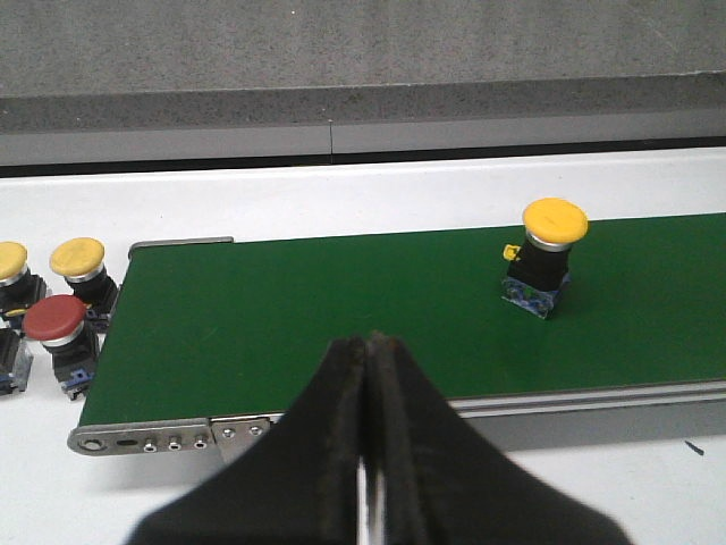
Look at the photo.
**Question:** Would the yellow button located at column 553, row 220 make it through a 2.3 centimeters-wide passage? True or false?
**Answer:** False

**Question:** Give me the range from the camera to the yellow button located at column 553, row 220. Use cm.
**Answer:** 34.1 centimeters

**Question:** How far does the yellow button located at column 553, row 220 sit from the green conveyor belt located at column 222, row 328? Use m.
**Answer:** 0.222 meters

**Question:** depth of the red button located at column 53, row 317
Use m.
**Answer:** 0.369 meters

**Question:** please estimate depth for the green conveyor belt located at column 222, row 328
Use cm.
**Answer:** 36.9 centimeters

